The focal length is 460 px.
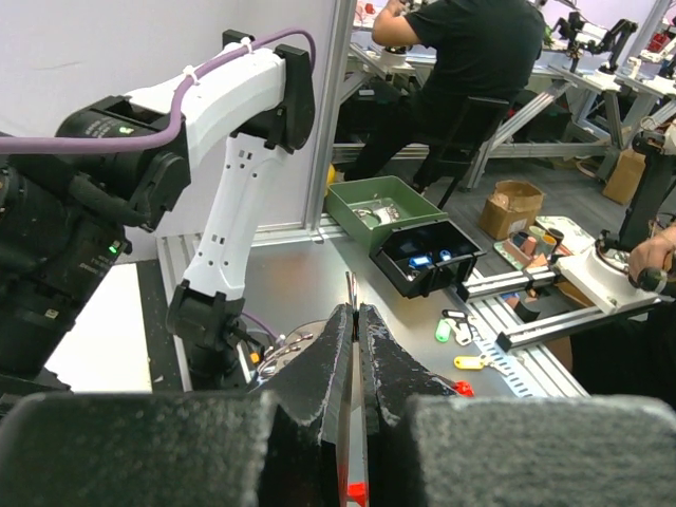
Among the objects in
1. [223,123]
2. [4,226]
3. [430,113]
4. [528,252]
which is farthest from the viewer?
[528,252]

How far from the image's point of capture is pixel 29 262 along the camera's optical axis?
27.6cm

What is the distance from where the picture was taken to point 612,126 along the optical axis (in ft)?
10.902

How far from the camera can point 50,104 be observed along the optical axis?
653 mm

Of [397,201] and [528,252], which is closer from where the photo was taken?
[397,201]

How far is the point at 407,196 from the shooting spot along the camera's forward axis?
1.043 m

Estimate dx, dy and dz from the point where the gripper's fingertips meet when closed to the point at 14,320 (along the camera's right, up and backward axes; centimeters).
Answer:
(-20.2, -2.1, -13.5)

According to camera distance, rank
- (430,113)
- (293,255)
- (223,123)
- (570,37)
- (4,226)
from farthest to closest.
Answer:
(570,37) → (430,113) → (293,255) → (223,123) → (4,226)

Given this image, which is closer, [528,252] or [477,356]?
[477,356]

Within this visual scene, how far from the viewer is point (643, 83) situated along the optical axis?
271.1 centimetres

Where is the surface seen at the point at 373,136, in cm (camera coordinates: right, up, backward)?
(17.9, 58.0, -227.9)

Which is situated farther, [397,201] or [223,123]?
[397,201]

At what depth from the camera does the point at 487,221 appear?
8.735ft

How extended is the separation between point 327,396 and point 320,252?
2.691 ft

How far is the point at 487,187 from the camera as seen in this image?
312.9 cm

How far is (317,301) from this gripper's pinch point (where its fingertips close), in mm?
641

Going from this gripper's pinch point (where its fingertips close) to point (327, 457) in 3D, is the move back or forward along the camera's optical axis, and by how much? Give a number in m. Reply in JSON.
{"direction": "back", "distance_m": 0.097}

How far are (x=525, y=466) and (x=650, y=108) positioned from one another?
406.3cm

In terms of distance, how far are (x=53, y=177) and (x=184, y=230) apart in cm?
60.3

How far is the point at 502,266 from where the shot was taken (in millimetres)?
2434

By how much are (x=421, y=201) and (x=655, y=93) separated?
104.17 inches

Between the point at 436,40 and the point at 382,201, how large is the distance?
882 millimetres

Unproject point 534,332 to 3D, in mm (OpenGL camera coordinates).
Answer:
(345, -138, -779)

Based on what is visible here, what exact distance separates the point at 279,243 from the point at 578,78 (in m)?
2.459

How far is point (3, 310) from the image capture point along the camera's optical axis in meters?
0.283

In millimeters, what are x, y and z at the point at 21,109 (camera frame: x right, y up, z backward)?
(-430, 196, -644)

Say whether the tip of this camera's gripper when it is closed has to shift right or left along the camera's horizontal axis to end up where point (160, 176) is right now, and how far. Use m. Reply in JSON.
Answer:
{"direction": "left", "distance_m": 0.127}
